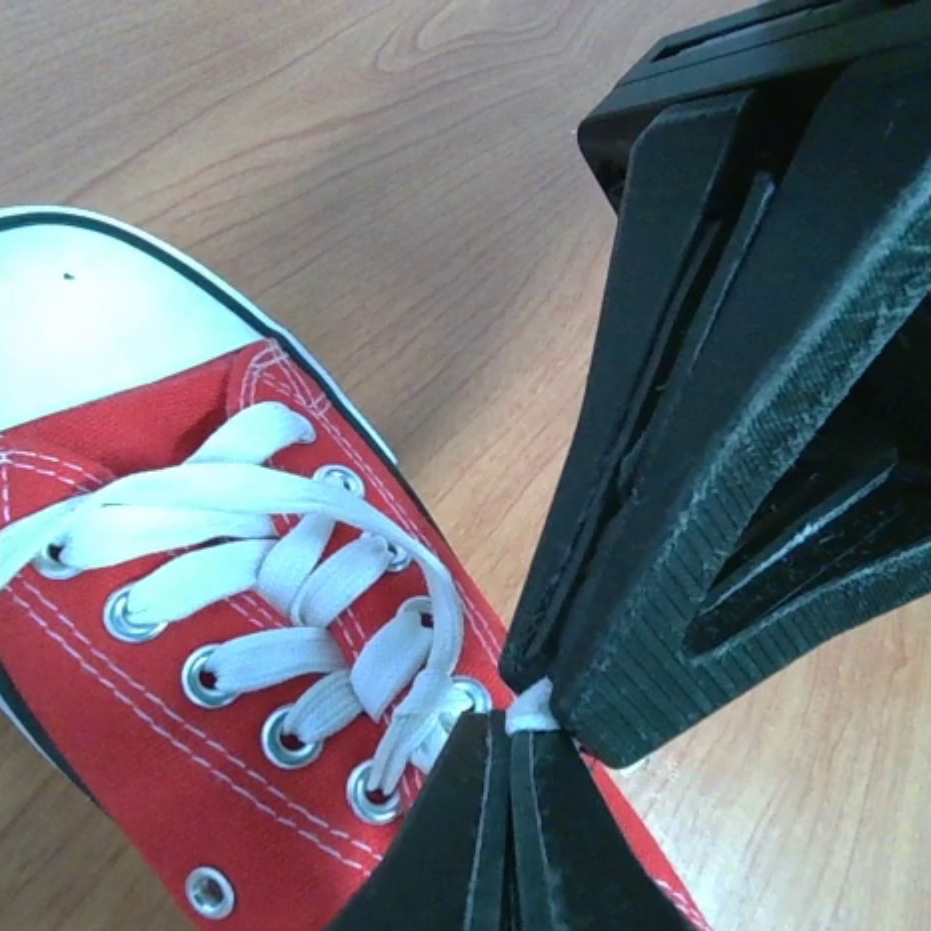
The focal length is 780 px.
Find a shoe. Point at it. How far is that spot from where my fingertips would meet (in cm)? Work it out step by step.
Where the fingertips would meet: at (511, 765), depth ≈ 9.5 cm
Shoe: at (160, 544), depth ≈ 12.8 cm
Ahead = object depth - fingertip depth = 12.8 - 9.5 = 3.3 cm
Right of the fingertips ≈ -5.7 cm
Down from the fingertips ≈ -2.4 cm
Straight-line distance = √(ahead² + right² + down²) = √(3.3² + (-5.7)² + (-2.4)²) = 7.0 cm
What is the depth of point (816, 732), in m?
0.227
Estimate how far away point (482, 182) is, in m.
0.279
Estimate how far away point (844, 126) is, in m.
0.079
